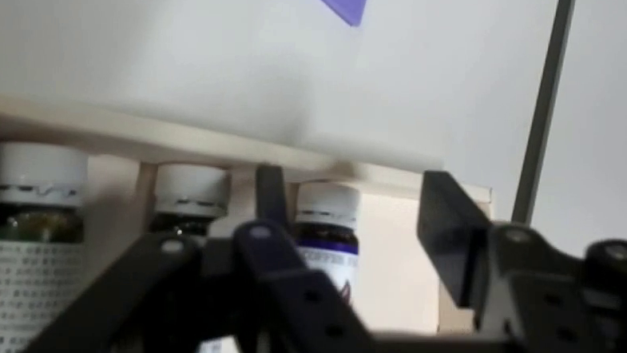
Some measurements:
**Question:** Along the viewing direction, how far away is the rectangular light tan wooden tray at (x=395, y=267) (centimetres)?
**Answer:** 24.8 cm.

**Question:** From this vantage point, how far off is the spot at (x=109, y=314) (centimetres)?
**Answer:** 9.6 cm.

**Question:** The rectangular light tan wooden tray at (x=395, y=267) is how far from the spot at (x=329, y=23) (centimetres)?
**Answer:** 10.3 cm.

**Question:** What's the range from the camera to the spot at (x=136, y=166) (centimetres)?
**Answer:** 16.0 cm.

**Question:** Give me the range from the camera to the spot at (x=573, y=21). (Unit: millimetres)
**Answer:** 395 mm.

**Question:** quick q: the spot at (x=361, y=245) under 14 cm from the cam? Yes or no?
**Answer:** No.

